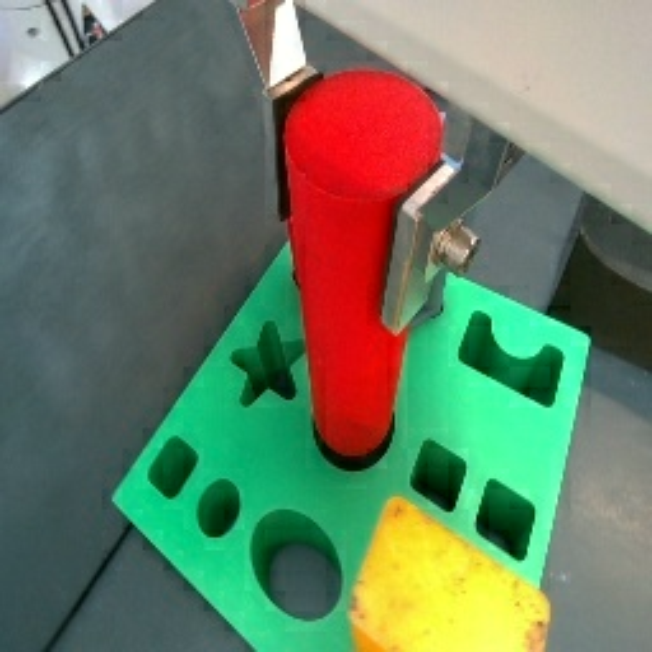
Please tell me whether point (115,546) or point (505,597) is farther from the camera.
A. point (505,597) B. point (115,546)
B.
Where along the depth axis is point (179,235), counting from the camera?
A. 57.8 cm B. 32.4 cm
B.
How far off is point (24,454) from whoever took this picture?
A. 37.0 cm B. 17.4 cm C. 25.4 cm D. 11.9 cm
C.
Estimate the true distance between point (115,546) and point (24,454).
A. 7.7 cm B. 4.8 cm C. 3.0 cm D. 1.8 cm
A.
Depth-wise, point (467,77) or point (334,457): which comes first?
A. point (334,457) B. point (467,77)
B.
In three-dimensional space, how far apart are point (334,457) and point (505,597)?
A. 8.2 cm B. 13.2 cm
B.
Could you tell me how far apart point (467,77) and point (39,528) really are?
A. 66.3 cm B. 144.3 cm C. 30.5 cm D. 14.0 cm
C.
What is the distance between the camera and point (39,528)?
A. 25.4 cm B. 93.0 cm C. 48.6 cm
A.
